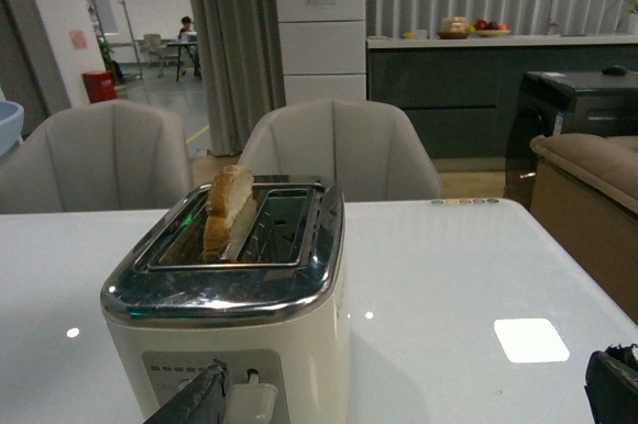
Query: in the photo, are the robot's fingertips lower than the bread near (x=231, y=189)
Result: Yes
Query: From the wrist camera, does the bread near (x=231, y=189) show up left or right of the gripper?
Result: Left
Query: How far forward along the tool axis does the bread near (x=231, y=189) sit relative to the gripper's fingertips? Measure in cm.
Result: About 24.5 centimeters
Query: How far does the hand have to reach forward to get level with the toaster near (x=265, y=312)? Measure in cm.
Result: About 12.6 centimeters
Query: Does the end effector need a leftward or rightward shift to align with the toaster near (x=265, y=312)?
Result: Left
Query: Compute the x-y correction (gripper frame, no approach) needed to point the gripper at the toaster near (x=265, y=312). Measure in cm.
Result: Left by 5.8 centimeters; down by 7.5 centimeters
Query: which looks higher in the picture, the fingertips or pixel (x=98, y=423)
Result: The fingertips
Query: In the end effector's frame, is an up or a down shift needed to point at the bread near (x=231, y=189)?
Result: Down
